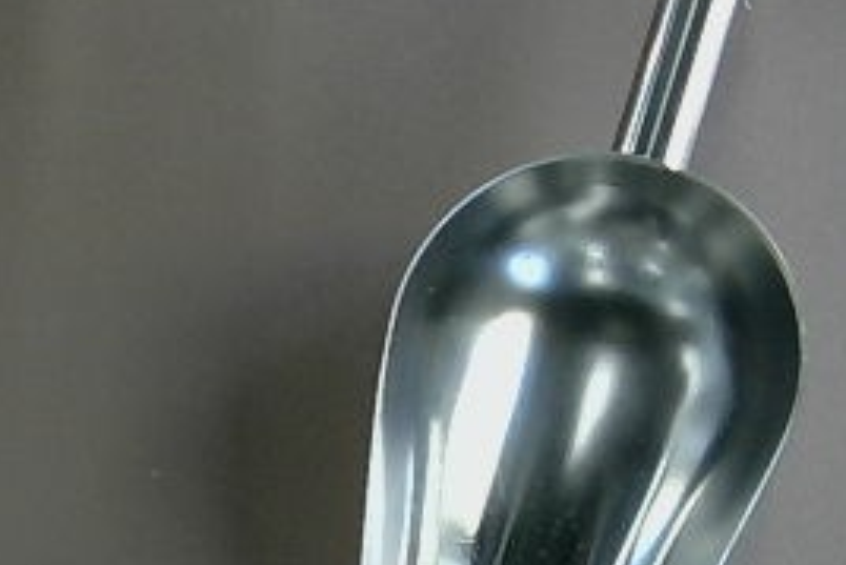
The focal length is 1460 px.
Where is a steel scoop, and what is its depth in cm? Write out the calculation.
Position in the image: (566, 493)
Edges: (431, 234), (793, 306)
Apparent span = sqrt((793 - 431)^2 + (306 - 234)^2) = 369 px
Real span ≈ 8.5 cm
Distance = focal length * real span / apparent span = 1460 * 8.5 / 369 = 33.6 cm
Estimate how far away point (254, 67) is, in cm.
39.3
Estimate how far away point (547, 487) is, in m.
0.36
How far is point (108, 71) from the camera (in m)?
0.39
